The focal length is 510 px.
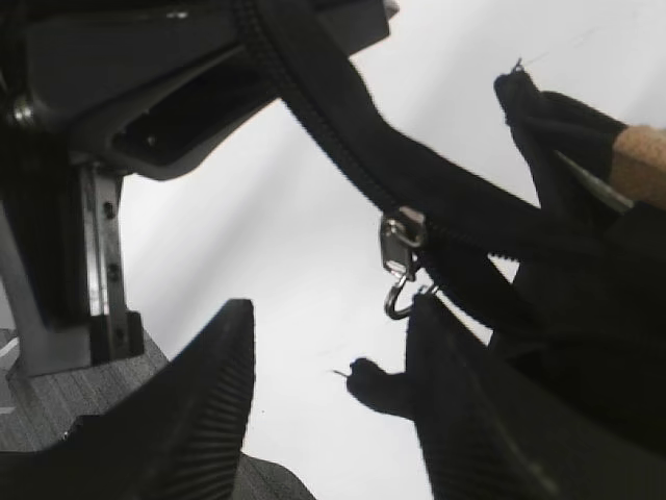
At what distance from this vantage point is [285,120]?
416mm

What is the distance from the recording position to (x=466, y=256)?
0.413 feet

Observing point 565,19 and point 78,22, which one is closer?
point 78,22

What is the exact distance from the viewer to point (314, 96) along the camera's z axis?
100 mm

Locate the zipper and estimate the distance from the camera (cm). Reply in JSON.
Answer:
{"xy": [343, 125], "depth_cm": 10.3}

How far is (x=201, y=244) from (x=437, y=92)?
0.234 m

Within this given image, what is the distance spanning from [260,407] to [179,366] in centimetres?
30.6

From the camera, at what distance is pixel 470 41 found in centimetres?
34.0

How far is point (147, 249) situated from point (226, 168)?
117mm

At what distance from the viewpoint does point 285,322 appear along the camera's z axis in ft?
1.234

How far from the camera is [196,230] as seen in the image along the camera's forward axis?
0.451m

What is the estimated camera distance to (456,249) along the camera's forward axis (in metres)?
0.123

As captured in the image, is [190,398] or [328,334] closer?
[190,398]

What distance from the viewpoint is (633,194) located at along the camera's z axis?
0.453 feet

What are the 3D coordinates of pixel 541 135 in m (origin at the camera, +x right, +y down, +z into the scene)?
(0.057, -0.026, 0.142)

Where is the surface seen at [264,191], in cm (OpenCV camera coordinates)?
(-5.7, -3.2, 41.4)

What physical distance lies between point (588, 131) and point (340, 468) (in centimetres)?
27.3

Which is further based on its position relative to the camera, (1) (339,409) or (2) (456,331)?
(1) (339,409)
